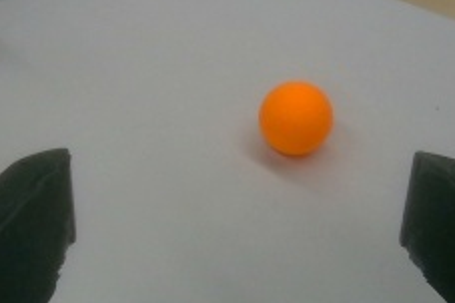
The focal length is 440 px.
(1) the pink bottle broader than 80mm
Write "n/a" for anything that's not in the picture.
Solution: n/a
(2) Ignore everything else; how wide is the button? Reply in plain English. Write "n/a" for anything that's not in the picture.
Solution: n/a
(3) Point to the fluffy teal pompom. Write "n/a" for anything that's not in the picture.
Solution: n/a
(4) At which pixel can you see the ball, and how far away, in mm? Write "n/a" for anything that's not in the picture.
Solution: (x=295, y=119), 229mm
